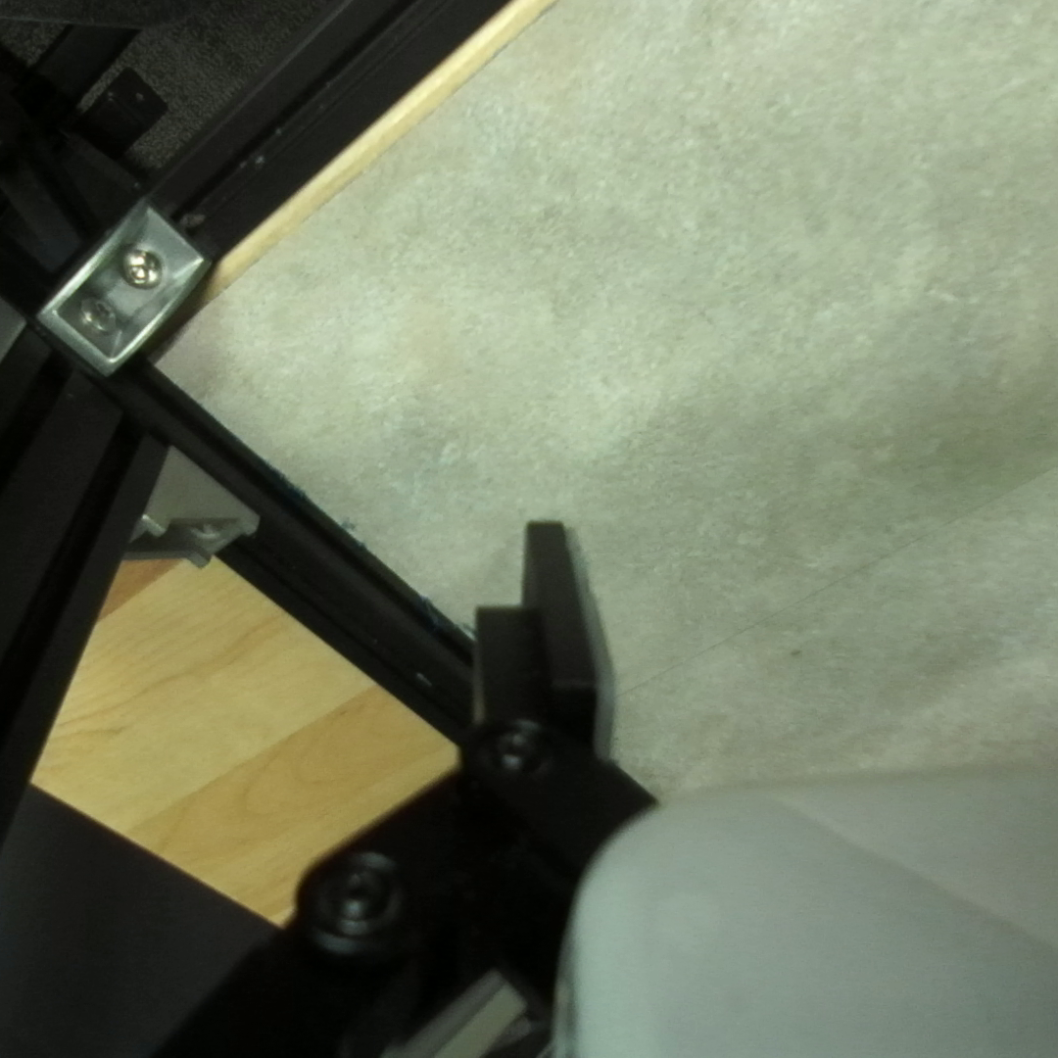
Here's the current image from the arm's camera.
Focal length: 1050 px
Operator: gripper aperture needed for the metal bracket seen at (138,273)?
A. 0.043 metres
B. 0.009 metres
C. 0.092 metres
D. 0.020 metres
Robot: D.
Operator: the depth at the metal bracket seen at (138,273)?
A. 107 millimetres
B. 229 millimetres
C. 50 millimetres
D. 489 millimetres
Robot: B.
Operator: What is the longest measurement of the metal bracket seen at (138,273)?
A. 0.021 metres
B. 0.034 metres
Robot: B.
